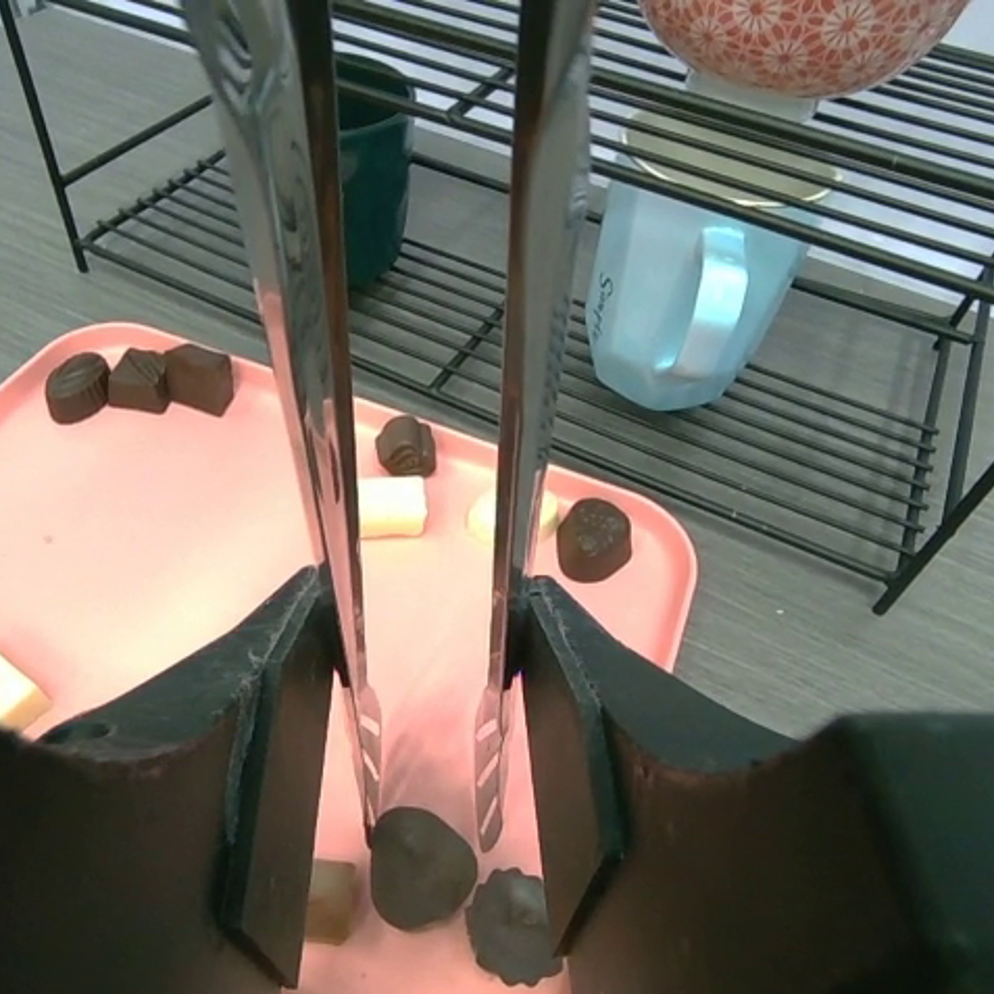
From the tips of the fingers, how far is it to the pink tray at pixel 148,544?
Around 205mm, I'd say.
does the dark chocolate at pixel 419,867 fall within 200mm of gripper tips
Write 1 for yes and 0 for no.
1
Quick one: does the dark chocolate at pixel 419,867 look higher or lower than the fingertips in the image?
In the image, the dark chocolate at pixel 419,867 appears lower than the fingertips.
